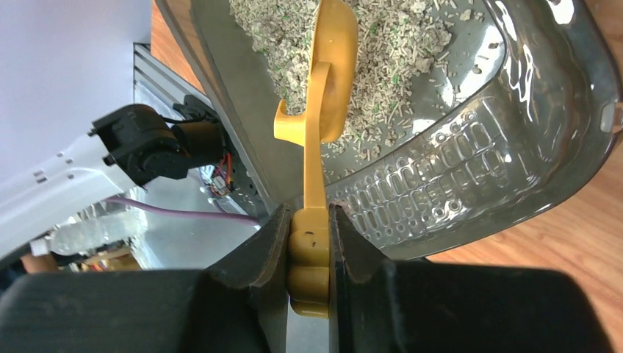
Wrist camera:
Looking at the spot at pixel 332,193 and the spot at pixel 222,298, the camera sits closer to the spot at pixel 222,298.
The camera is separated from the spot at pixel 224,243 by 53 centimeters.
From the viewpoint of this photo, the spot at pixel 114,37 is 56 centimeters away.
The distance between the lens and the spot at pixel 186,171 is 39 centimeters.
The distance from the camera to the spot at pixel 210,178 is 49 centimeters.
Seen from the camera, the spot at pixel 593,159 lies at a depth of 14 centimeters.
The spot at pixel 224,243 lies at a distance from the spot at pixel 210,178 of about 11 centimeters.
